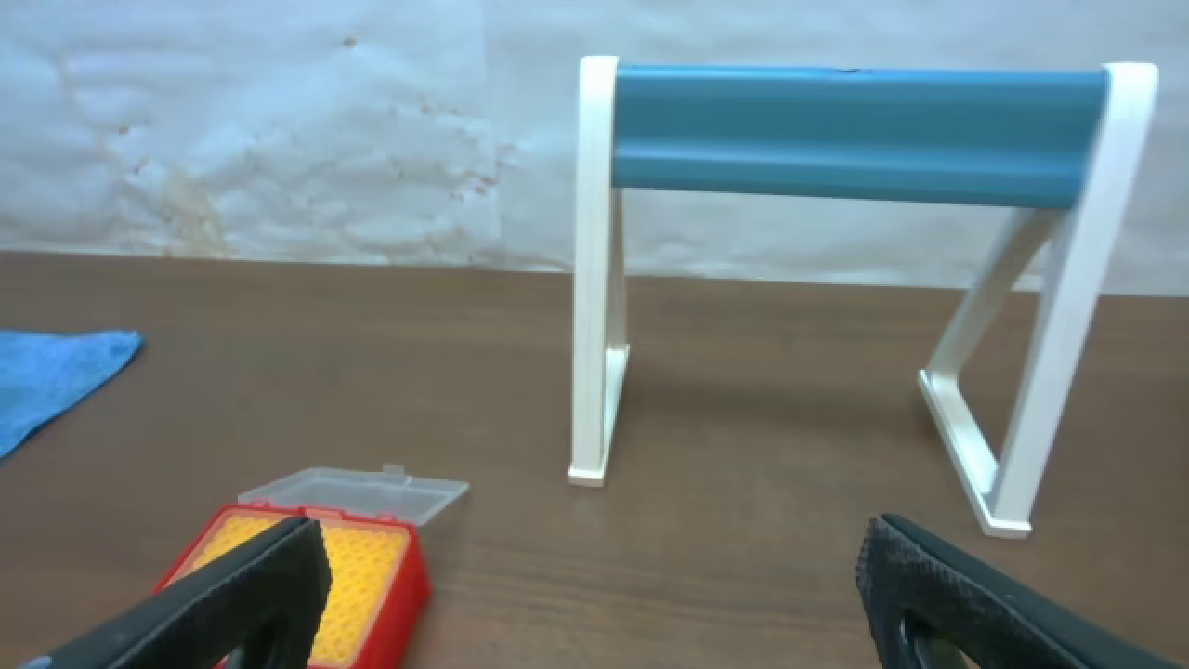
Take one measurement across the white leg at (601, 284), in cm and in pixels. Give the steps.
True size: about 28.6 cm
Edge pixels: (596, 486), (607, 56)
Apparent size = sqrt((607 - 596)^2 + (486 - 56)^2) = 430 px
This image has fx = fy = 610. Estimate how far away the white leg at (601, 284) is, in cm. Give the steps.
Depth = focal length * true size / apparent size = 610 * 28.6 / 430 = 40.6 cm
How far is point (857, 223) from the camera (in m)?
0.653
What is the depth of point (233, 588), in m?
0.073
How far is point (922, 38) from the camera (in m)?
0.558
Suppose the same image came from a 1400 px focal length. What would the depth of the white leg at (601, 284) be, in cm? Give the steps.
Depth = focal length * true size / apparent size = 1400 * 28.6 / 430 = 93.1 cm
